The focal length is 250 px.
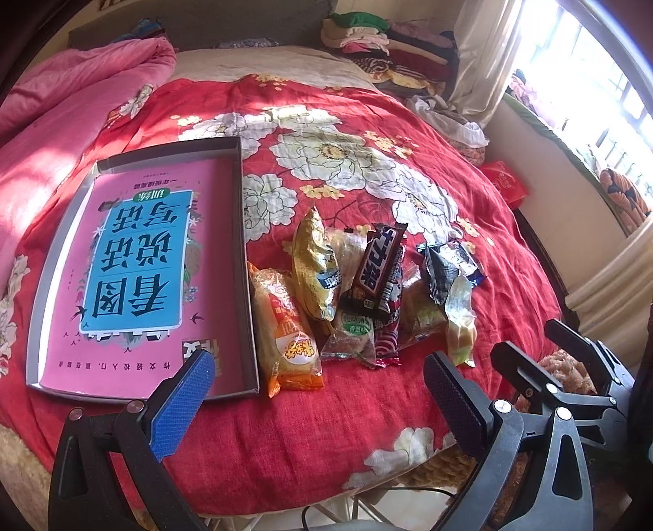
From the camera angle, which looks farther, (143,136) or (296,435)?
(143,136)

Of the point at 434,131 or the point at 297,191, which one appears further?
the point at 434,131

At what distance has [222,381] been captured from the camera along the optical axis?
0.536 ft

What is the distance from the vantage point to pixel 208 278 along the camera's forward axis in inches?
8.02

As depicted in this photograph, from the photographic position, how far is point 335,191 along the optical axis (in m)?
0.281

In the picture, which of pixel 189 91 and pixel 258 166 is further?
pixel 189 91

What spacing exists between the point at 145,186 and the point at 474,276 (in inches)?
15.99

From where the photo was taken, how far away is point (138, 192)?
0.772 ft

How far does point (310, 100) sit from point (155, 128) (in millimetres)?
337

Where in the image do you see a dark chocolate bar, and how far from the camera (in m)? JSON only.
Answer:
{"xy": [378, 274], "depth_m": 0.181}

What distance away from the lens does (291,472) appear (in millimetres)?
141

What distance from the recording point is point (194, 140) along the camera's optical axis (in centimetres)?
26.3

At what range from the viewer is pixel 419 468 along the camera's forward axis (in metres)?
0.182

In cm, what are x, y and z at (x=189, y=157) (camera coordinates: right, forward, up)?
(-17.3, 27.2, 16.2)

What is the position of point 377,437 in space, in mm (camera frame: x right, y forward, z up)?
(43, 163, -120)

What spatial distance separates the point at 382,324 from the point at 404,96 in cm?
168.1

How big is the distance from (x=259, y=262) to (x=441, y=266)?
16.1cm

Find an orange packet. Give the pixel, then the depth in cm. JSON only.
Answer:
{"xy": [288, 341], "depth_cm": 16.4}

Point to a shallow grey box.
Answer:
[240,262]

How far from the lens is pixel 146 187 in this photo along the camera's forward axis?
0.791 ft

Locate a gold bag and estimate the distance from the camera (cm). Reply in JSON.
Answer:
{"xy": [316, 270], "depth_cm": 19.6}
